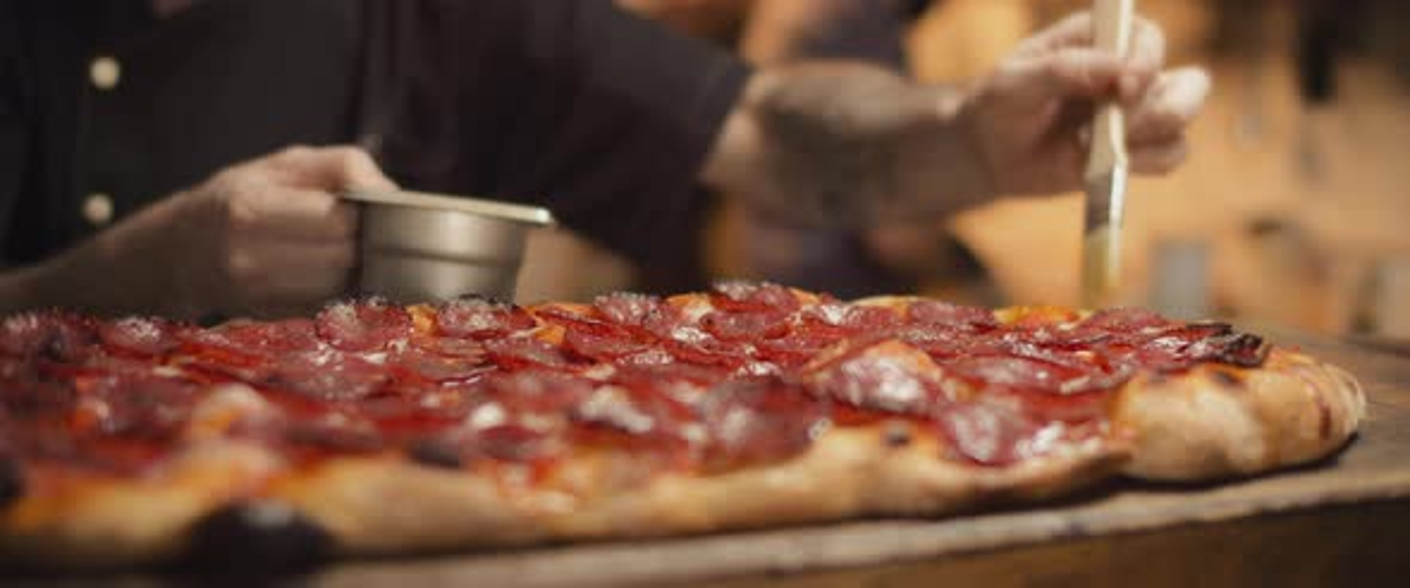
I'd like the distance from the camera to the stainless steel cup at (x=440, y=245). Use inches. A rough figure will do. 29 in
Give me the range from the camera to the pepperoni slice at (x=878, y=378). Use inches. A rough figure will do. 25 in
What is the distance between the camera and the surface at (x=53, y=472), in inches? A rough figure will do. 21 in
Estimate the distance that separates the stainless steel cup at (x=440, y=245) and the pepperoni slice at (x=878, y=378). Use inches. A rough figure will do. 8 in
Checking: how far is the surface at (x=1160, y=395) from my camera right now, in inches? A rough figure will do. 25 in
Find the real distance, not the image one, between the surface at (x=53, y=472) and the surface at (x=1148, y=433). Use inches. A rough figure will do. 14 in
